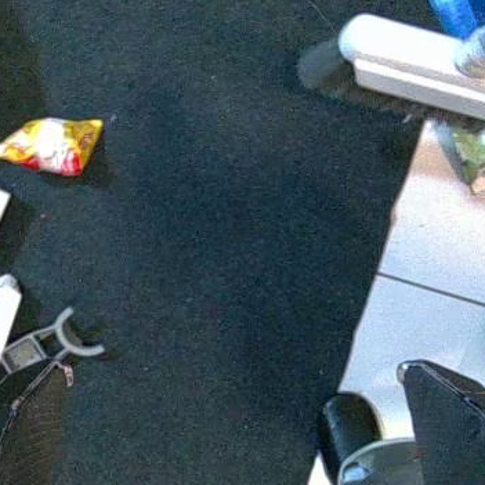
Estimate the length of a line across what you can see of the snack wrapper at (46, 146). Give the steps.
Actual size ≈ 6.2 cm
Endpoints: (45, 170), (48, 118)
Size in the image = √((48 − 45)² + (170 − 118)²) = 52 px
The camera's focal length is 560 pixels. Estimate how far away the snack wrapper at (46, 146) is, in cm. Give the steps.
Distance = focal length × actual size ÷ size in the image = 560 × 6.2 ÷ 52 = 66.8 cm
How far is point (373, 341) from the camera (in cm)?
65.0
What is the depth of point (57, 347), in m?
0.684
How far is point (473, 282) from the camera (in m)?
0.639
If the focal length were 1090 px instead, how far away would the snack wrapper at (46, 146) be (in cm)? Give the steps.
Distance = focal length × actual size ÷ size in the image = 1090 × 6.2 ÷ 52 = 130.0 cm
